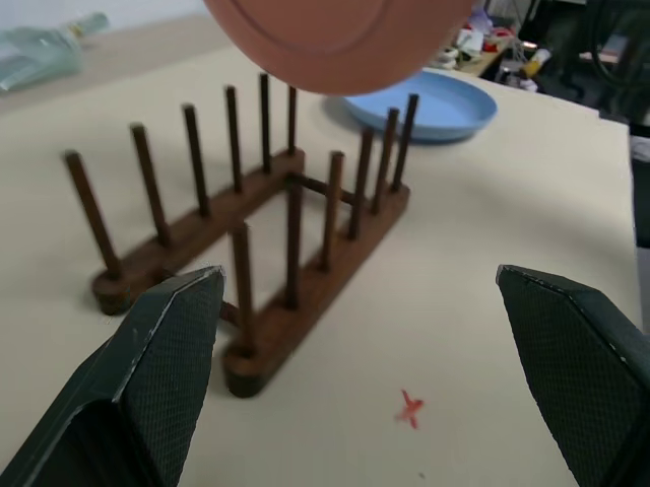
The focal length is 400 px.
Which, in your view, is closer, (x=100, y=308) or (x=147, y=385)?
(x=147, y=385)

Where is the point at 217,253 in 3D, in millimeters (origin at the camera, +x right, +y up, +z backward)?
(-74, -4, -279)

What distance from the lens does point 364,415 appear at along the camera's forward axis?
0.195 meters

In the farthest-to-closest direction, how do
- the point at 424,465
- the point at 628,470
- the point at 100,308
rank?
the point at 100,308 > the point at 424,465 > the point at 628,470

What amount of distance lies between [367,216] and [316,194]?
59 millimetres

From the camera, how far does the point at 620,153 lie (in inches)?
18.60

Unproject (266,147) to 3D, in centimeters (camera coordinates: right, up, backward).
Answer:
(-4.8, 8.1, -32.6)

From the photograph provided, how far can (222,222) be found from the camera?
0.290m

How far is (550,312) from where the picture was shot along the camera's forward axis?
0.080m

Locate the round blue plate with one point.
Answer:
(432,101)

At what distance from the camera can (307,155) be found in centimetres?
39.0

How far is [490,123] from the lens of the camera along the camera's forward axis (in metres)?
0.500

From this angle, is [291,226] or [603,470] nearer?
[603,470]

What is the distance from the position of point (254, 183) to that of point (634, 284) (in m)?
0.295

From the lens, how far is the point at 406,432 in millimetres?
190

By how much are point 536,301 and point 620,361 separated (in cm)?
2.4

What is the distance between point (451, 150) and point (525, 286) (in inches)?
14.51

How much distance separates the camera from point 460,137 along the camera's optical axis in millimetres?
451
